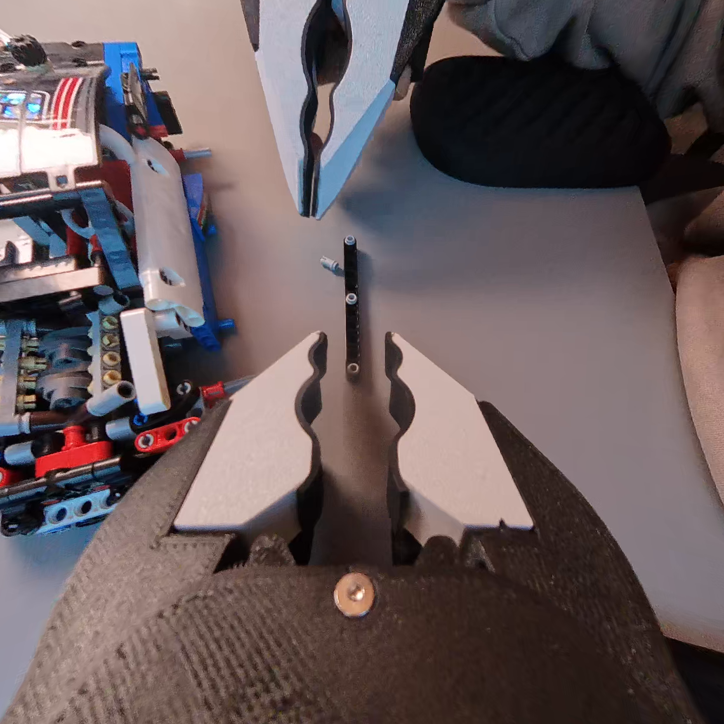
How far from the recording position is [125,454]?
115 mm

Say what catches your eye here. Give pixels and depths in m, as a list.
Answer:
- long black beam (351, 309): 0.176 m
- grey table (497, 272): 0.204 m
- grey sleeve (582, 27): 0.218 m
- small grey pin (330, 264): 0.188 m
- half-built lego car (69, 272): 0.118 m

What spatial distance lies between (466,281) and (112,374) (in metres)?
0.180

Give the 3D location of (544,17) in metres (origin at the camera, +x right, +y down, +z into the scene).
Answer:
(0.110, -0.209, 0.207)

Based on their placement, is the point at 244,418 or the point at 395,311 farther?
the point at 395,311

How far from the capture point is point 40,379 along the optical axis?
0.120 metres

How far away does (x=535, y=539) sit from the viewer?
62mm

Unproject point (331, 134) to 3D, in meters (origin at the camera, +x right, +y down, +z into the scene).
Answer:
(-0.014, -0.102, 0.151)

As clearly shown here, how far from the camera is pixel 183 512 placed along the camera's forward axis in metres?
0.064

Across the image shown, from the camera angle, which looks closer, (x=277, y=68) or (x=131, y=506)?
(x=131, y=506)

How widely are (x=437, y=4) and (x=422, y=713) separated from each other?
209 mm

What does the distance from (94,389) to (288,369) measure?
74mm

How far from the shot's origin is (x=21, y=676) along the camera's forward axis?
0.110 m

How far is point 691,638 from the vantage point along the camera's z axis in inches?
5.26

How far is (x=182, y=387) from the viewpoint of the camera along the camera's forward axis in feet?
0.429

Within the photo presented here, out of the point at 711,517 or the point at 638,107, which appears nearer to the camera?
the point at 711,517

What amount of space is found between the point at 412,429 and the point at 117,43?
0.851 ft

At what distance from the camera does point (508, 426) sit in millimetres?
87
